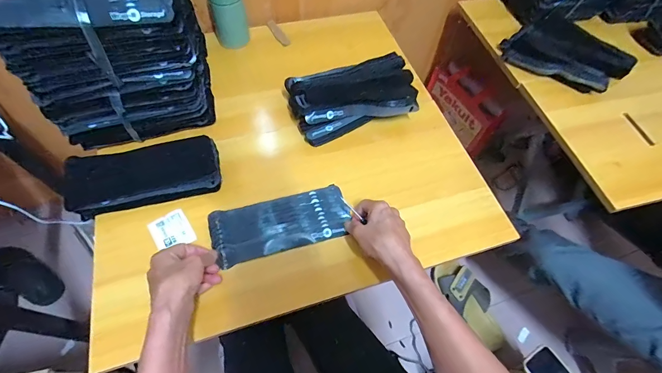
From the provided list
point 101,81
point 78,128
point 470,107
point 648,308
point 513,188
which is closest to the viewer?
point 101,81

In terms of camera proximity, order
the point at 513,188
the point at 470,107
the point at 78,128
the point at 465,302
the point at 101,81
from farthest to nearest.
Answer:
the point at 513,188 > the point at 470,107 > the point at 465,302 > the point at 78,128 > the point at 101,81

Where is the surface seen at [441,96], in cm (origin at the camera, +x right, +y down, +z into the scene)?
(35.6, -29.0, 104.8)

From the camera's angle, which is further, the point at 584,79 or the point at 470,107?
the point at 470,107

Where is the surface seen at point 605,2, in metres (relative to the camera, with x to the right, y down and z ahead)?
(0.666, -0.446, 0.787)

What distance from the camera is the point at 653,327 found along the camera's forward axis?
23.19 inches

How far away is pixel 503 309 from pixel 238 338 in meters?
0.746

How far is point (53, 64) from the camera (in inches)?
15.57

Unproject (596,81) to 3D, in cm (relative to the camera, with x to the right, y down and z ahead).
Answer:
(52.9, -20.9, 64.5)

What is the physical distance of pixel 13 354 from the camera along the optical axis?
85.0 centimetres

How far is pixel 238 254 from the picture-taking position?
0.456 meters

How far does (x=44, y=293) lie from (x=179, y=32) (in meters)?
0.954

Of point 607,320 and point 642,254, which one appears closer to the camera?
point 607,320

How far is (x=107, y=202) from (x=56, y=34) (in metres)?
0.217

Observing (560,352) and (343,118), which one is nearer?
(343,118)

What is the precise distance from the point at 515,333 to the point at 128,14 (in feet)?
3.561

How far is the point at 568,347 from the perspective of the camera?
2.861 ft

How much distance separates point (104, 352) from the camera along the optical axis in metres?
0.399

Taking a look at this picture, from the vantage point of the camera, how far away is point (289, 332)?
0.534 m

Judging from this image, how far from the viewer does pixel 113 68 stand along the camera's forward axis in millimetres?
421

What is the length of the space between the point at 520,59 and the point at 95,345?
0.889m

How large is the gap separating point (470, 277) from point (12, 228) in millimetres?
1294

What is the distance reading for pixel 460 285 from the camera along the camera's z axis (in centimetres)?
90.7
